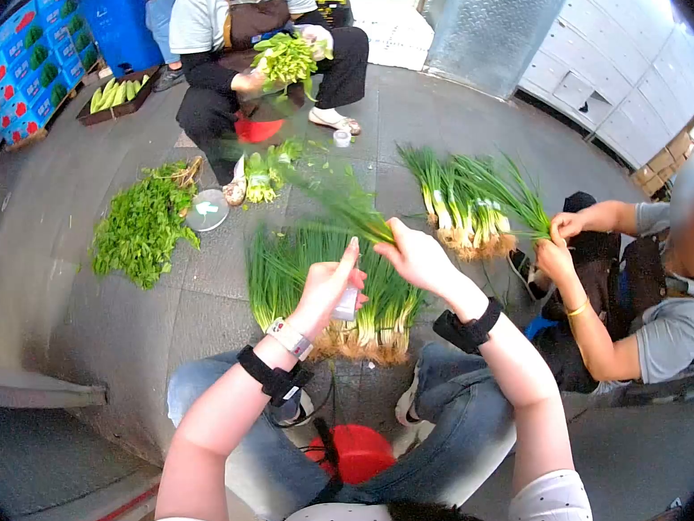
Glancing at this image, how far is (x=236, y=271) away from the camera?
848mm

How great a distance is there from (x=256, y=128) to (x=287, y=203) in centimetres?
30.6

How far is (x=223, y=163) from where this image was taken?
2.533ft

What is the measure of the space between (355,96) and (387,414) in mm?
1141

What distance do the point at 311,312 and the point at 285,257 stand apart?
54.6 centimetres

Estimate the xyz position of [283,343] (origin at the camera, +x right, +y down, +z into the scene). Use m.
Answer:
(-0.069, 0.091, 0.288)

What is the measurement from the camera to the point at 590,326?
37.6cm

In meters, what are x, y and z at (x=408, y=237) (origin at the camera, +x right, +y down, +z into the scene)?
(0.079, -0.030, 0.349)

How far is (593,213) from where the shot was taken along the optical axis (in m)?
0.505

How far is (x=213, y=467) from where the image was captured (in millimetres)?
200

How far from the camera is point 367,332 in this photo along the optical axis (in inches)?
28.40

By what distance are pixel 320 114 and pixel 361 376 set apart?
102.9 cm

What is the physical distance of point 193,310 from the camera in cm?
78.8

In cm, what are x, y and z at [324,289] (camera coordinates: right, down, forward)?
(-2.7, 3.5, 32.5)

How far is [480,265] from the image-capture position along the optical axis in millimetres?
948

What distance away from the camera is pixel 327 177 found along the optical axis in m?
1.012

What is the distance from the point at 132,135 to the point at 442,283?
1.637 m
